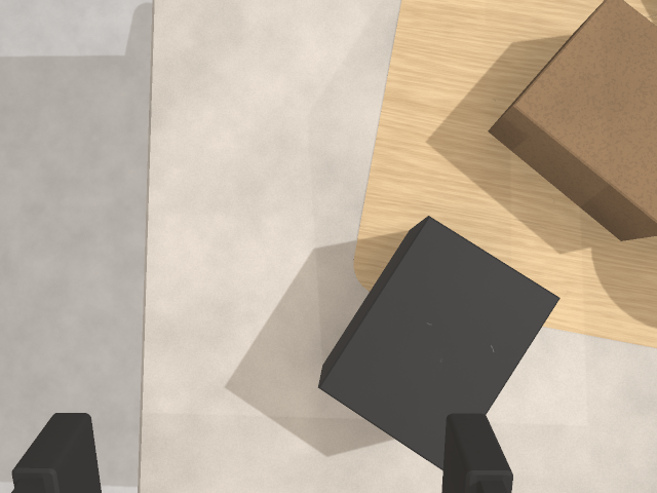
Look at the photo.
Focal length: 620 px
Please report the distance between the lens and the box near (434, 338). Tell me briefly.
Answer: Depth: 265 millimetres.
Please tell me the depth of the surface at (499, 402) as seen from the camera. Tell me briefly.
Answer: The depth is 337 millimetres.
What's the distance from my viewpoint to the surface at (38, 280)? Tell me briefly.
Answer: Depth: 1007 millimetres.
Check: the surface at (50, 249) nearer than 800 millimetres to camera?
Answer: nope
Okay, the surface at (591, 353) versus the surface at (386, 343): which one's closer to the camera? Tell me briefly.
Answer: The surface at (386, 343), I think.
For my depth test, please say which of the surface at (365, 346) and the surface at (619, 484) is the farther object. Tell me briefly.
Answer: The surface at (619, 484) is more distant.
